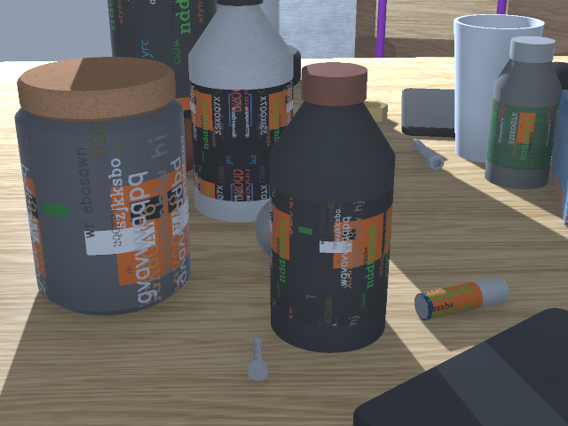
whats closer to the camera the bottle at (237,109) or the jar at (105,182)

Pretty sure it's the jar.

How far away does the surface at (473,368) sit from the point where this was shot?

Roughly 35.8 centimetres from the viewpoint.

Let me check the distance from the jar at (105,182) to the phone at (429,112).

It's about 43.2 centimetres.

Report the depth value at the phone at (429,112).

The depth is 74.2 centimetres.

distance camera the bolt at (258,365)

I'd estimate 35.9 centimetres.

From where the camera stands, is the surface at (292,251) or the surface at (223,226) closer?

The surface at (292,251), it seems.

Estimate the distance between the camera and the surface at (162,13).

It's about 59.9 centimetres away.

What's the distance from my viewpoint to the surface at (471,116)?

62.5 centimetres, roughly.

